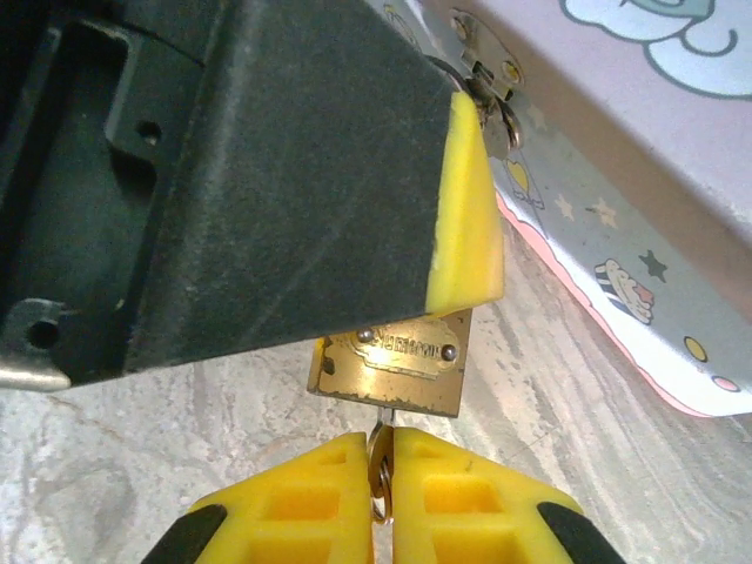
The z-distance from the camera to the brass padlock is 0.086 m.
Seen from the wrist camera, the brass padlock is offset from the fingertips by 0.004 m to the right.
To line up on the brass padlock, the camera view shows the gripper should go up.
